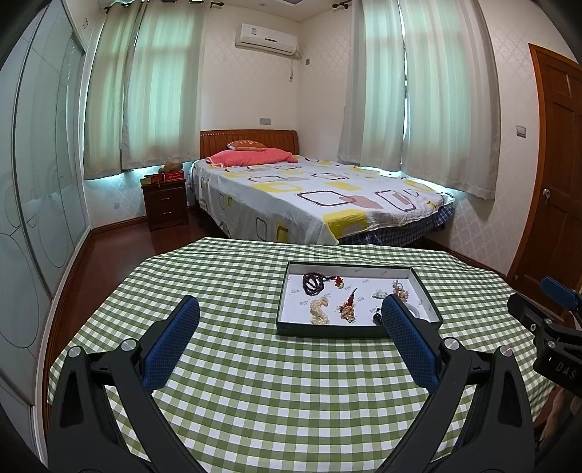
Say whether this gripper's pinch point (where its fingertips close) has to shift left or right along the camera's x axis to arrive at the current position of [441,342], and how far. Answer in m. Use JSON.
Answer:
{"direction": "right", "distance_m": 0.060}

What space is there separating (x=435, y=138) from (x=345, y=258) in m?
1.532

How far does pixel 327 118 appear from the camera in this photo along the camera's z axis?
248.4 centimetres

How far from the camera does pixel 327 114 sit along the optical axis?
2454 millimetres

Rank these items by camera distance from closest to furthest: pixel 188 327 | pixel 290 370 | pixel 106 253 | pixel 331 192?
pixel 188 327
pixel 290 370
pixel 331 192
pixel 106 253

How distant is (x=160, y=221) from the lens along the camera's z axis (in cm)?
198.0

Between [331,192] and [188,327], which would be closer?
[188,327]

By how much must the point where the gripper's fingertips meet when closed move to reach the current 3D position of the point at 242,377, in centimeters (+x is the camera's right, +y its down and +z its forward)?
(-7.6, 18.7, 16.3)

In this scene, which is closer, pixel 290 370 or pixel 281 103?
pixel 290 370

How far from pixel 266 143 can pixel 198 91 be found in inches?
44.60

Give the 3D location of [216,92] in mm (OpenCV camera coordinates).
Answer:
(-897, -1702, 2178)

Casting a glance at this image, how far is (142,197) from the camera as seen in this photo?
2076 millimetres

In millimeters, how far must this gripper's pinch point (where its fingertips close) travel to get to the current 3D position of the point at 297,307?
342

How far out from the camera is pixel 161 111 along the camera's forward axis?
183.0 centimetres

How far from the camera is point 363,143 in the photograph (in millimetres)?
2013

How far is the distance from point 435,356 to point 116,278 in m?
1.799

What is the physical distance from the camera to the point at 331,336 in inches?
14.67

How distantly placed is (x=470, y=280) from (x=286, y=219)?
0.722m

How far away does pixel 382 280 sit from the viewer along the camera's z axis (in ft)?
1.765

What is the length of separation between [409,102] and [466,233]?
1242mm

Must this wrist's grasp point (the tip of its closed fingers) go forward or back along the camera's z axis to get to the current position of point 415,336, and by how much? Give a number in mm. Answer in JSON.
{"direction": "back", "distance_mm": 53}

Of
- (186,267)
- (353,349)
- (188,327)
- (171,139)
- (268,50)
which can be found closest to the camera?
(188,327)

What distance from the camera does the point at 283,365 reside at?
1.045 feet

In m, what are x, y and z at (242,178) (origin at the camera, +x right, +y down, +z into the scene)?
(-0.330, -0.377, 1.447)

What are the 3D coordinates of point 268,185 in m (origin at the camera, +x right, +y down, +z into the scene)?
(-0.127, -0.269, 1.199)

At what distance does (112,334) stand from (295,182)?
1175 mm
